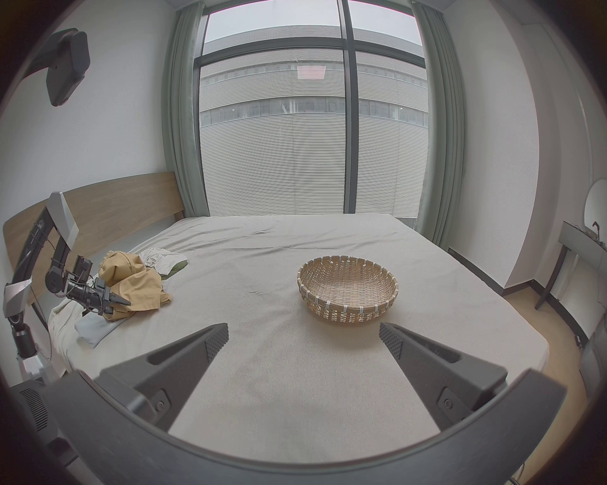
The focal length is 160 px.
- how far apart the point at <380, 192> and the point at <249, 342>
Answer in m. Use a full sentence.
- The real-world distance between the point at <380, 192> and the point at <249, 342> is approximately 1.46m.
- How far do you reckon the point at <191, 167> is from the point at <264, 137> (m)? Use a full sentence.
- A straight line from the point at <191, 167> to the point at <264, 137> would be 0.71m long.
- How far are the point at <334, 245> and the point at <298, 146> from each other (m)? Tell me briefly.
- Straight-line distance, the point at <334, 245> to the point at <298, 146>: 1.01m.
- How far back is the point at <298, 146> relative to the point at <289, 290>, as seen by the camera (m)? Use a full sentence.
- Seen from the camera, the point at <298, 146> lies further off than the point at <289, 290> by about 0.80m.
